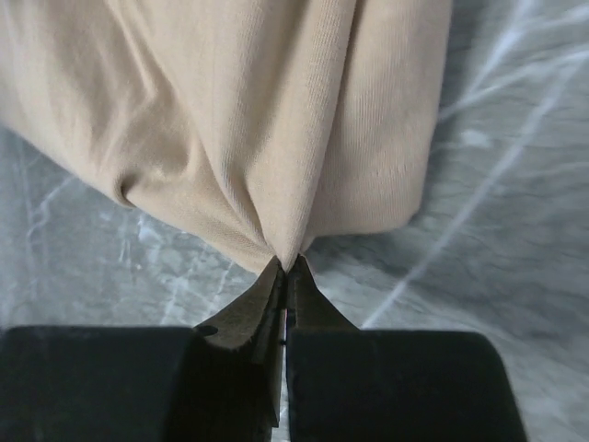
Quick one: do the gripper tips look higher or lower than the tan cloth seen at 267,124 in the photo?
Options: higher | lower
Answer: lower
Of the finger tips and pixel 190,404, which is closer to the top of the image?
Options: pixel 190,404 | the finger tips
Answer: the finger tips
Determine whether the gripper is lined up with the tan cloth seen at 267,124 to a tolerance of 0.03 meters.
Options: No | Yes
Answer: No
